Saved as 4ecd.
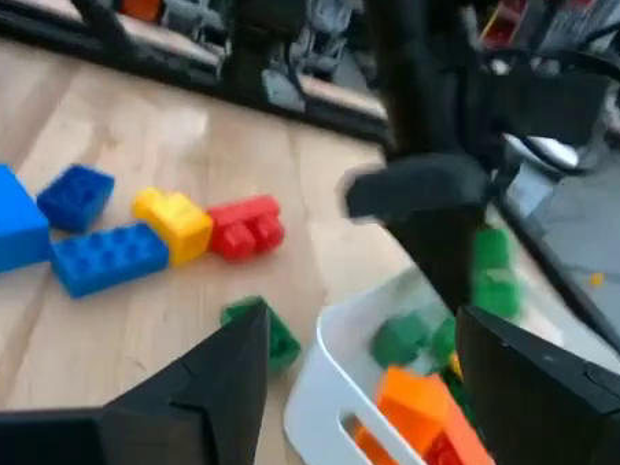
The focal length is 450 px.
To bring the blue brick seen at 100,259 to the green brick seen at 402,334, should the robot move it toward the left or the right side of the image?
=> Right.
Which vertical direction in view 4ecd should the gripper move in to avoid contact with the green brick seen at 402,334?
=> Up.
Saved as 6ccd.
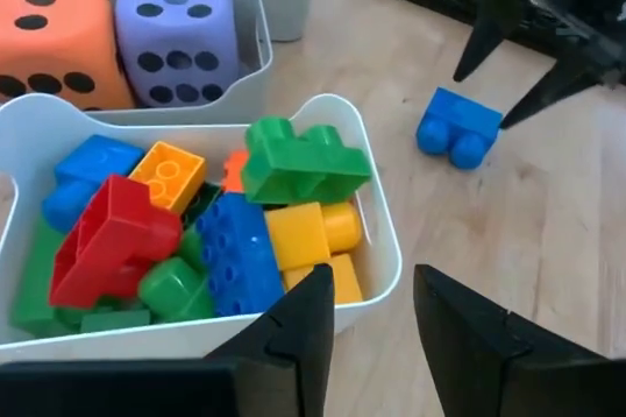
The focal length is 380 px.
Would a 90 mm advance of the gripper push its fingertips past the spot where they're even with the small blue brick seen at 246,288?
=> Yes.
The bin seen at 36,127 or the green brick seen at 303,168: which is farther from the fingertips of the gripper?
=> The bin.
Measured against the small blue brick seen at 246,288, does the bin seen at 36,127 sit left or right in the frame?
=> Left.
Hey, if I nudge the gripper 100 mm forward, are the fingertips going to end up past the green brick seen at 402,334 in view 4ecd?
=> No.
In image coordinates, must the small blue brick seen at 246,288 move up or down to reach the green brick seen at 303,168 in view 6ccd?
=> Up.
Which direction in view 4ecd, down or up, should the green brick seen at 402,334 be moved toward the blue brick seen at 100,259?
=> Up.
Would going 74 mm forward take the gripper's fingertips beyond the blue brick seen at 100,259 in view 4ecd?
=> No.
